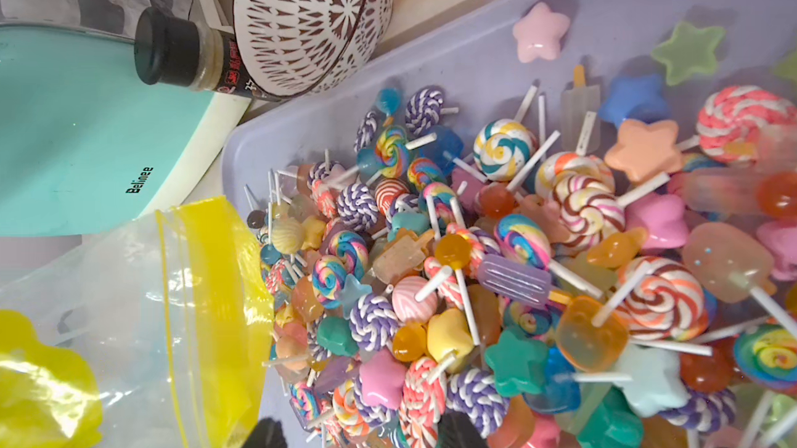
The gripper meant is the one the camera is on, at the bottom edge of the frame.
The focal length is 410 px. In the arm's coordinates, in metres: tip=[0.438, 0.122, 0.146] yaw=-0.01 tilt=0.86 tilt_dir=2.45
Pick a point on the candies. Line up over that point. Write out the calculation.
Candies: pixel (553, 296)
Going straight down, the gripper lands at: (518, 353)
Offset right in the image: about 0.009 m
Offset up in the image: about 0.020 m
Image right, in the arm's axes = (cos(yaw), sin(yaw)) = (cos(-0.01), sin(-0.01)) = (1.000, -0.010)
Image up, in the arm's axes = (-sin(yaw), cos(yaw)) = (0.010, 1.000)
Move = offset right * image right + offset up * image up = 0.009 * (1.000, -0.010) + 0.020 * (0.010, 1.000) = (0.009, 0.020) m
New position = tip + move = (0.438, 0.122) + (0.009, 0.020) = (0.447, 0.142) m
Length of the move = sqrt(0.009^2 + 0.020^2) = 0.022 m
Lined up before the move (within 0.02 m)? 0.022 >= 0.02, so no
